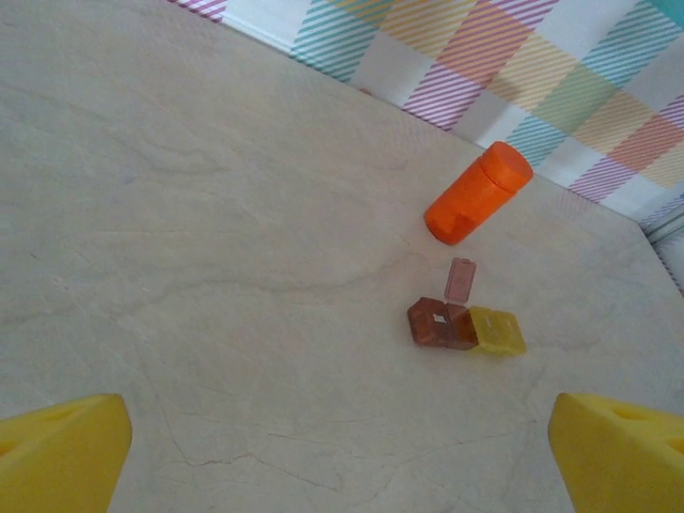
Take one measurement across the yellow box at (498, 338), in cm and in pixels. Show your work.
True size ≈ 4.2 cm
Edge pixels: (498, 311), (498, 355)
Size in the image = 355 - 311 = 44 px
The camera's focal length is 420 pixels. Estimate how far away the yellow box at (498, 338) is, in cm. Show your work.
Depth = focal length × true size / size in the image = 420 × 4.2 / 44 = 40.1 cm
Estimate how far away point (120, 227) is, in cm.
28.7
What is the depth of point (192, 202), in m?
0.329
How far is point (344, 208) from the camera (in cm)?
41.2
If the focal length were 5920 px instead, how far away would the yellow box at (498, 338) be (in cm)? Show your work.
Depth = focal length × true size / size in the image = 5920 × 4.2 / 44 = 565.1 cm
